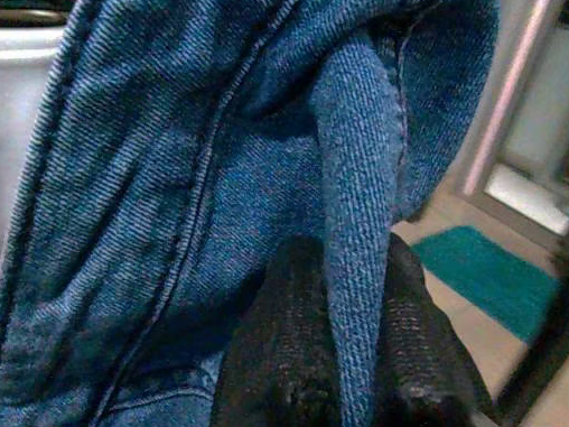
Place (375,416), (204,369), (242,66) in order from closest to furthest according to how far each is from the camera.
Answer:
(375,416), (242,66), (204,369)

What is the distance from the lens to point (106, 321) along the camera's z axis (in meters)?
0.094

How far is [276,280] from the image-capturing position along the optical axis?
7.3 cm

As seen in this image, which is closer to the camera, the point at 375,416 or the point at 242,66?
the point at 375,416

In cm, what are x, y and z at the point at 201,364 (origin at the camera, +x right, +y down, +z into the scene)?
(-2.0, 3.6, 10.9)

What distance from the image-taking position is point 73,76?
0.069m

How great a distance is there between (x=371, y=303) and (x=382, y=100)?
3.2 cm

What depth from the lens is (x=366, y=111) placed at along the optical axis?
70mm

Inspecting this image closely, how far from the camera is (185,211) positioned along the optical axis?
3.59 inches

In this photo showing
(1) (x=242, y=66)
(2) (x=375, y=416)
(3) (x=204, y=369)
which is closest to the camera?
(2) (x=375, y=416)

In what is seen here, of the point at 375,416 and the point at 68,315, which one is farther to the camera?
the point at 68,315

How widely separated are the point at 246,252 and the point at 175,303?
0.062 feet

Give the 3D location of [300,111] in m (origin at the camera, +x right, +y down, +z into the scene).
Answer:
(0.003, -0.020, 0.088)

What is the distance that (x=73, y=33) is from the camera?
0.067 metres

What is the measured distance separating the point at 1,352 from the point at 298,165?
70 millimetres

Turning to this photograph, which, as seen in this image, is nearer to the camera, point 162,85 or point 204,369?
point 162,85

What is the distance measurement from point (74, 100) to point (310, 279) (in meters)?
0.046

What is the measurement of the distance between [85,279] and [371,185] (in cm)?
5.8

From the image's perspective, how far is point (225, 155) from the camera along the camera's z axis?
0.092 meters

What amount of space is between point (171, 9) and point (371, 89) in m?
0.034

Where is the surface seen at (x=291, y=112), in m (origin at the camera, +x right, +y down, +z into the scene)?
(0.001, -0.020, 0.088)

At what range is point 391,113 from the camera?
71 millimetres

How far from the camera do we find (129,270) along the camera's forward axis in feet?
0.297
